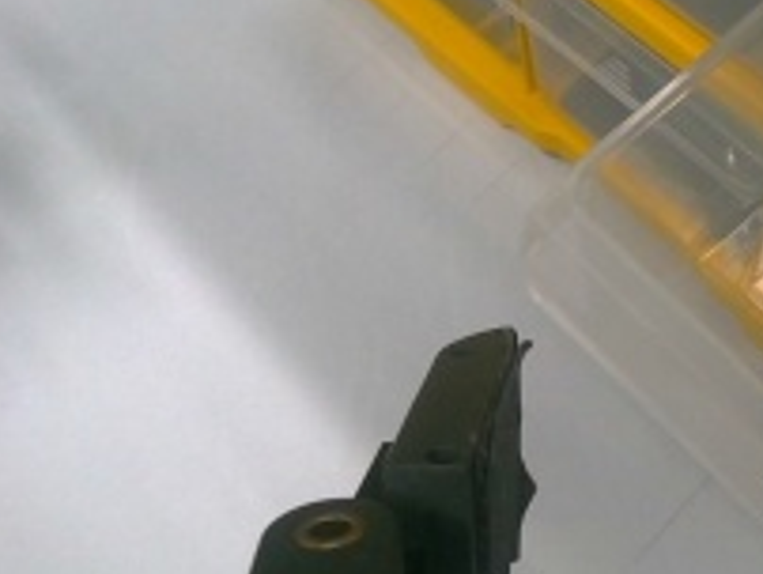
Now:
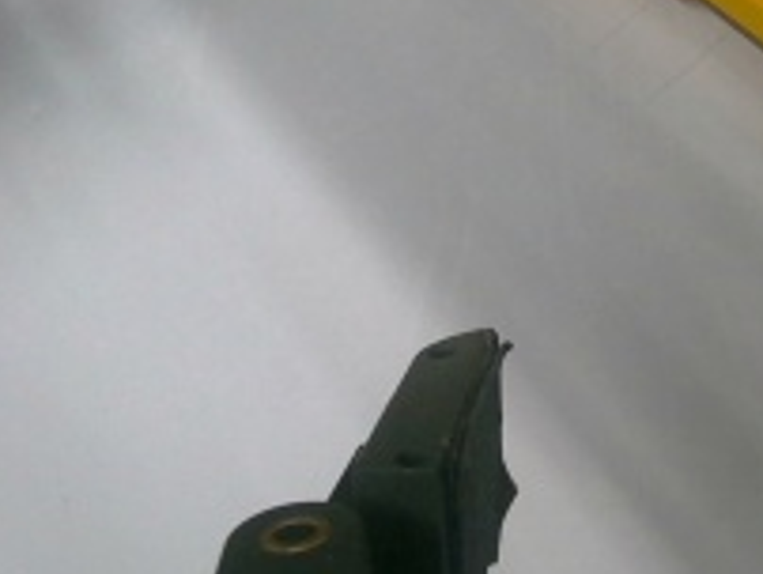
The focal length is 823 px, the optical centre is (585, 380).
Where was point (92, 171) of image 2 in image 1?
[46, 322]
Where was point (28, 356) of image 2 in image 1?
[5, 494]
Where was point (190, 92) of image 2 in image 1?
[128, 246]
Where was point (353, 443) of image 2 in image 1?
hidden
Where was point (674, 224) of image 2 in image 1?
[547, 357]
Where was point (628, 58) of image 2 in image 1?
[506, 209]
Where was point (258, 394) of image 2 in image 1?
[211, 518]
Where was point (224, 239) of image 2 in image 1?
[170, 382]
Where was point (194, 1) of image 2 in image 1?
[124, 158]
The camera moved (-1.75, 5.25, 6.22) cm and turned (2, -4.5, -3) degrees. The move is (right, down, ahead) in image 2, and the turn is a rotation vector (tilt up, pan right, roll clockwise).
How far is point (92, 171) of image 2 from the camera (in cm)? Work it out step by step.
In image 1: (46, 322)
Lens distortion: small
Corrected for the turn = (46, 322) rotated by (-2, 4.5, 3) degrees = (138, 328)
Shift in y = 328 - 171 = 157 px
Pixels from centre = 328 - 380 = -52 px
Depth = (focal length · move down - pixels from centre · move ahead) / shift = (823 · 5.25 - (-52) · 6.22) / 157 = (4320.75 - (-323.44)) / 157 = 4644.19 / 157 = 29.6 cm
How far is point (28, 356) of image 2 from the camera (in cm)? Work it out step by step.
In image 1: (5, 494)
Lens distortion: small
Corrected for the turn = (5, 494) rotated by (-2, 4.5, 3) degrees = (89, 489)
Shift in y = 489 - 356 = 133 px
Pixels from centre = 489 - 380 = 109 px
Depth = (focal length · move down - pixels from centre · move ahead) / shift = (823 · 5.25 - 109 · 6.22) / 133 = (4320.75 - 677.98) / 133 = 3642.77 / 133 = 27.4 cm
